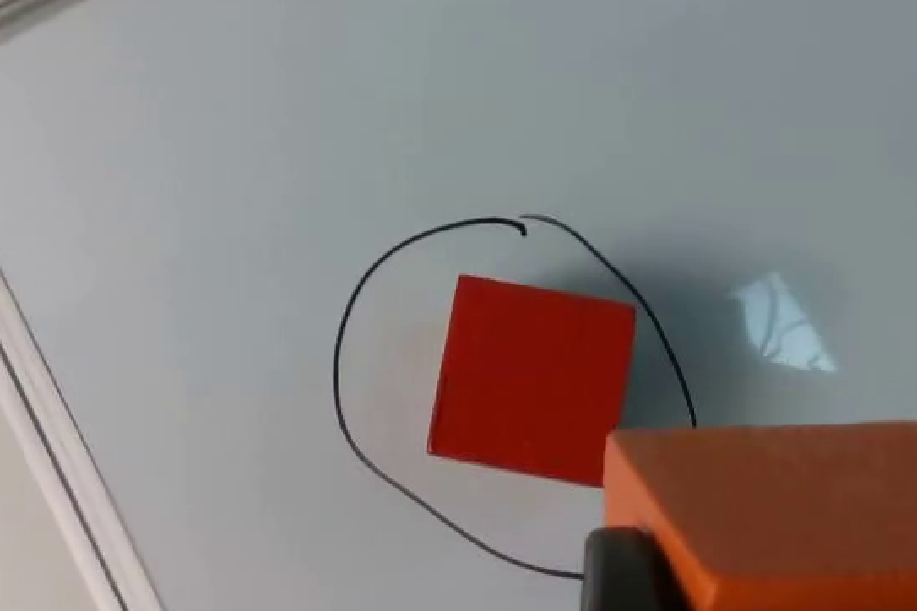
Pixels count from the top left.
The span of the red cube @ (534, 377) from edge to edge is 49mm.
Looking at the red cube @ (534, 377) and the held orange cube @ (821, 544), what sits nearer the lens is the held orange cube.
